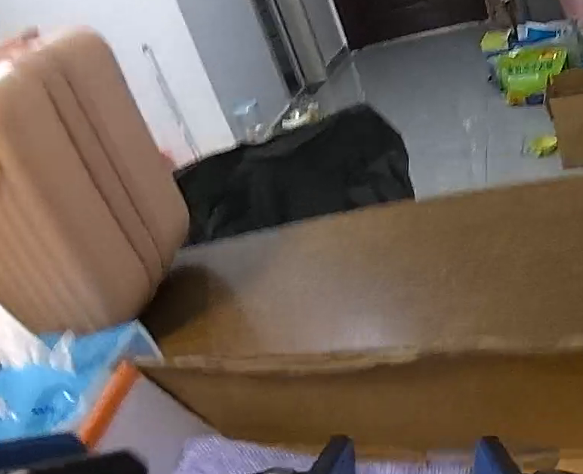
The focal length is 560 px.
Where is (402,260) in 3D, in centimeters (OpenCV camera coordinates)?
(7.5, 1.6, 38.0)

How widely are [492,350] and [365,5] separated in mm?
4601

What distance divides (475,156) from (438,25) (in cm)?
253.0

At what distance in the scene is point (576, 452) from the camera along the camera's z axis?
19.7cm

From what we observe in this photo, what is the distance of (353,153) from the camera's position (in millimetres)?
1045

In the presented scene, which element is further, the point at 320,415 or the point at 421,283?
the point at 421,283

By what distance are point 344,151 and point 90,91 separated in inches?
27.30

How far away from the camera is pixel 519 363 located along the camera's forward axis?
0.610ft

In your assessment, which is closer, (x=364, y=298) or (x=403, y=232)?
(x=364, y=298)

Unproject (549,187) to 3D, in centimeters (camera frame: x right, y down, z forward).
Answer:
(18.9, -4.1, 38.7)

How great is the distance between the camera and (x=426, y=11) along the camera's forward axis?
4.211 m

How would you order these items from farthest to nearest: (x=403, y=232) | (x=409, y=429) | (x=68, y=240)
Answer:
1. (x=403, y=232)
2. (x=68, y=240)
3. (x=409, y=429)

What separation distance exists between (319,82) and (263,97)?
0.804 m

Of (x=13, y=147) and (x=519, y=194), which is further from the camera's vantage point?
(x=519, y=194)

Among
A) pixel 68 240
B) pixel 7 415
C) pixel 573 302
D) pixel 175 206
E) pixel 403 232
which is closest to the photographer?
pixel 573 302

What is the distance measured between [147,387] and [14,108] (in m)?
0.214

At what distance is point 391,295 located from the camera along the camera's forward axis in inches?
13.90

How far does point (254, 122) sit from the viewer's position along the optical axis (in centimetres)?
304.8

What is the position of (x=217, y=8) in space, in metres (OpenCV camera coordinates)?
(-0.442, -1.218, 2.834)

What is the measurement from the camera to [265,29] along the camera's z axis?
3377mm

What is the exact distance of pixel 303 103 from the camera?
3.558 metres

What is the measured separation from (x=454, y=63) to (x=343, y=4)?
1443 mm

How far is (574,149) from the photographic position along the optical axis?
69.67 inches
